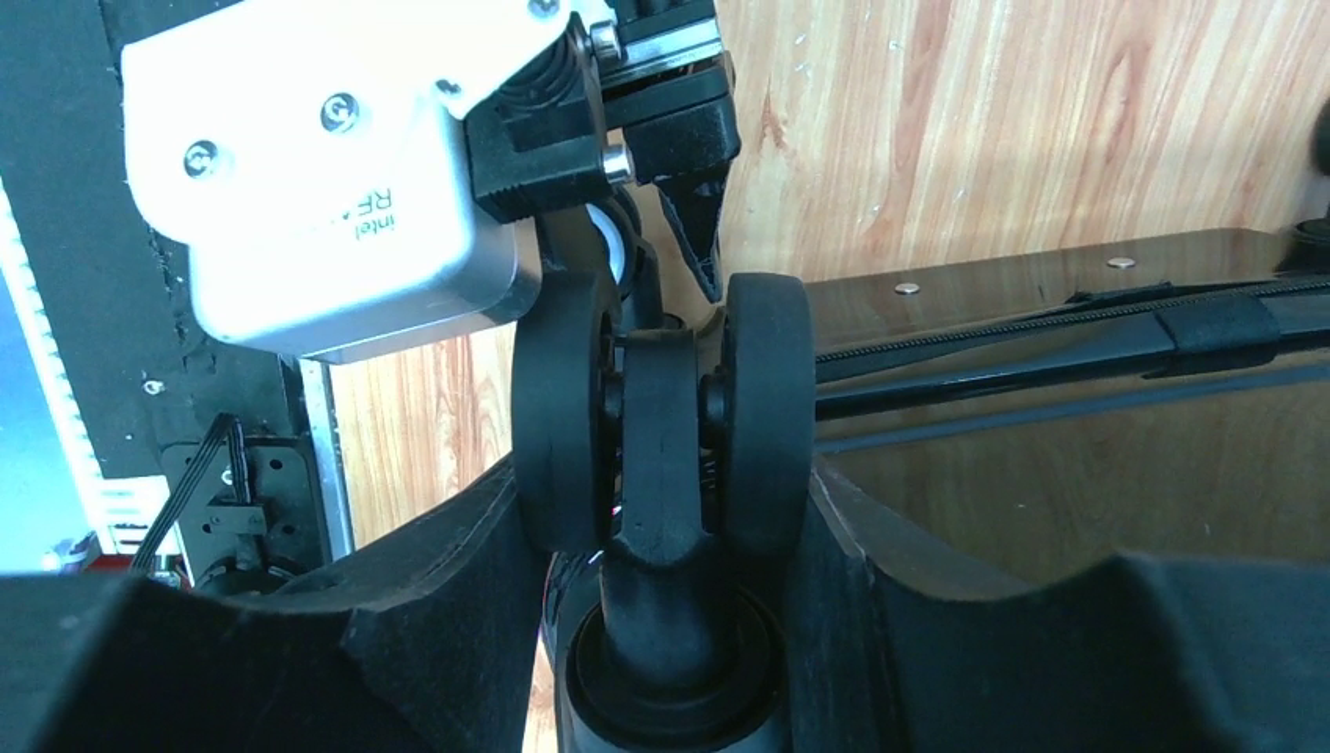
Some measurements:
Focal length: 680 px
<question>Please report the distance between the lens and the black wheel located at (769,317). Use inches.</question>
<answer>approximately 4.6 in</answer>
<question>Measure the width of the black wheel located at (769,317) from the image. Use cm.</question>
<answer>approximately 1.5 cm</answer>
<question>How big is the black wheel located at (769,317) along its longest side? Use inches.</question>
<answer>approximately 2.0 in</answer>
